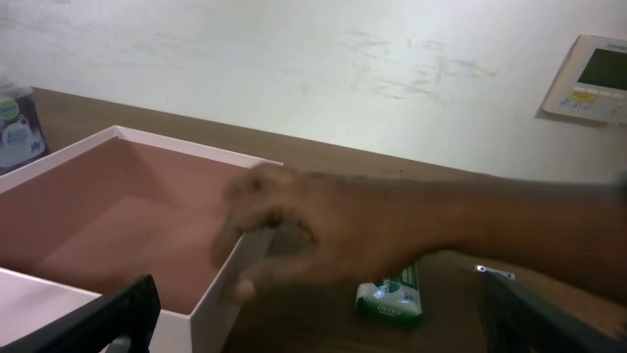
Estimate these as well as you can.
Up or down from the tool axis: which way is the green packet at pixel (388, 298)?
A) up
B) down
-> B
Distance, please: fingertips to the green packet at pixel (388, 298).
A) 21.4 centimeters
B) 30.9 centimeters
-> A
